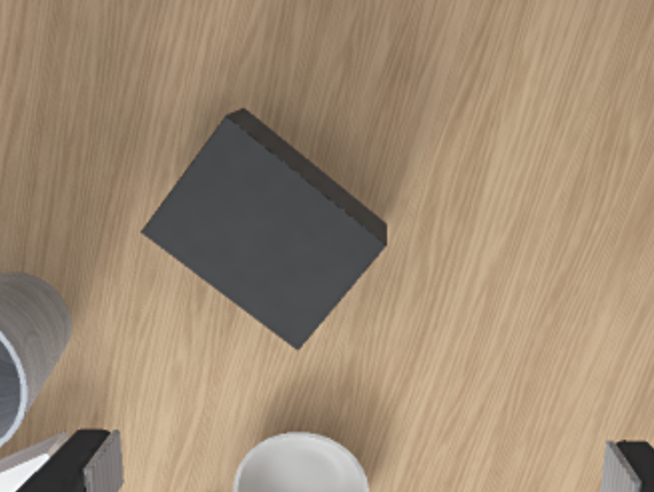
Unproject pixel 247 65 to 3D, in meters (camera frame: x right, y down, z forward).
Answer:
(-0.045, -0.102, 0.475)

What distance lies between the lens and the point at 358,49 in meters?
0.468

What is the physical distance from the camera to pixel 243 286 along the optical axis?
44.4 centimetres

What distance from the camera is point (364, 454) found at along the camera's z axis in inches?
20.69

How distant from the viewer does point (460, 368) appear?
0.507 metres

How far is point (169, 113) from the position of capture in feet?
1.588

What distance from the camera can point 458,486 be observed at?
526 mm

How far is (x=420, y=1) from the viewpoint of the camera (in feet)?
1.509

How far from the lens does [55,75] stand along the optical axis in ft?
1.587

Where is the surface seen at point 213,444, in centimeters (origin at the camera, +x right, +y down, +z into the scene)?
(-7.6, 13.3, 53.1)

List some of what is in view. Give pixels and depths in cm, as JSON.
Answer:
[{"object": "box", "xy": [267, 227], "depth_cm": 43.6}]
